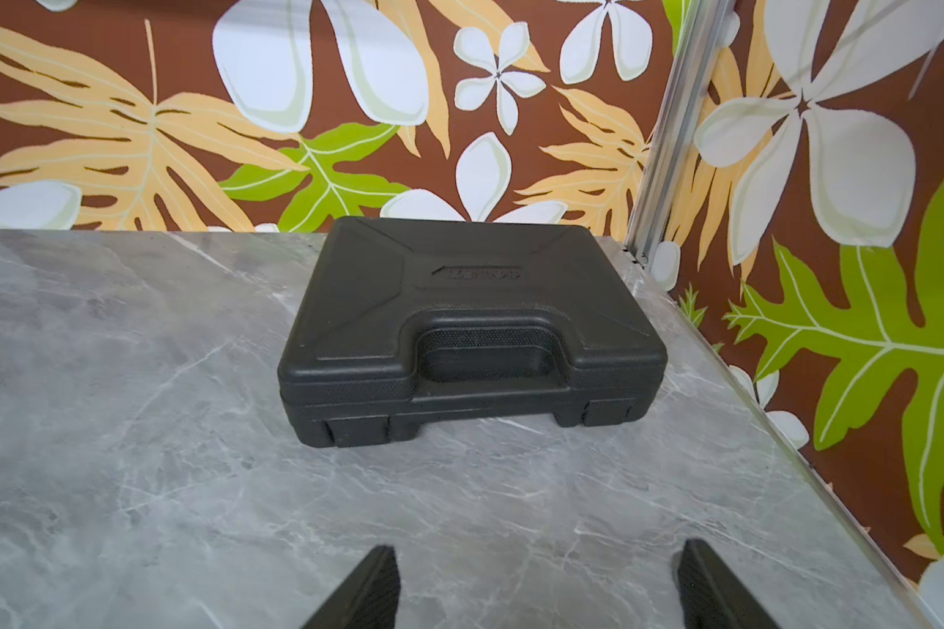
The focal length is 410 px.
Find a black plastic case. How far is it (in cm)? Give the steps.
Position in the image: (456, 320)
Opposite edges: (289, 336), (638, 307)
Size in the image = √((638 - 289)² + (336 - 307)²) = 350 px
Real size ≈ 22.2 cm
Depth = focal length · real size / size in the image = 410 · 22.2 / 350 = 26.0 cm
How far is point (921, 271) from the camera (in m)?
0.268
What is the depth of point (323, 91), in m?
0.405
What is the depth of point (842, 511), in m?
0.329
